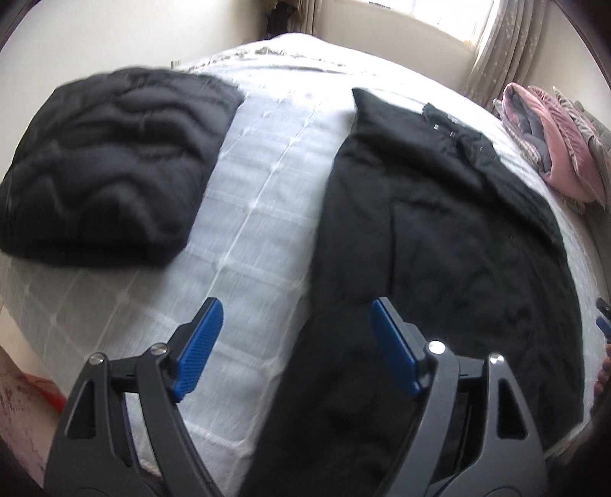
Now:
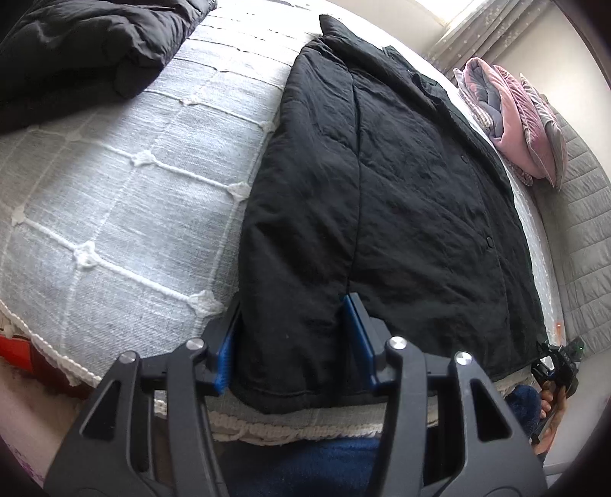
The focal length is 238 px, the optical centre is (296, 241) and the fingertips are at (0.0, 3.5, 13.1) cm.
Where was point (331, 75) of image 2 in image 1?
[365, 196]
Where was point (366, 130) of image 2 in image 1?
[399, 279]
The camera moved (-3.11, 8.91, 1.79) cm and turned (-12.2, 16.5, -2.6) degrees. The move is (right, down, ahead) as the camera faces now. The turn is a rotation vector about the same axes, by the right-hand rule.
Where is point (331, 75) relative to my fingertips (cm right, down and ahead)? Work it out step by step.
In image 1: (365, 196)
Lens distortion: too large to triangulate
Estimated depth: about 20.8 cm
Right of the camera: about 3.7 cm
Down from the camera: about -17.9 cm
From the fingertips = (right, down, depth) - fingertips = (3.7, -17.9, 20.8) - (0.0, 3.5, 13.1) = (3.7, -21.4, 7.7) cm
Would closing now pinch that exact spot? no
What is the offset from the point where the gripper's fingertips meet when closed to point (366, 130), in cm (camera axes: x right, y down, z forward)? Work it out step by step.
In image 1: (399, 279)
Lens distortion: too large to triangulate
Estimated depth: about 18.6 cm
Right of the camera: about 6.1 cm
Down from the camera: about -9.8 cm
From the fingertips = (right, down, depth) - fingertips = (6.1, -9.8, 18.6) - (0.0, 3.5, 13.1) = (6.1, -13.3, 5.5) cm
Would closing now pinch that exact spot? no
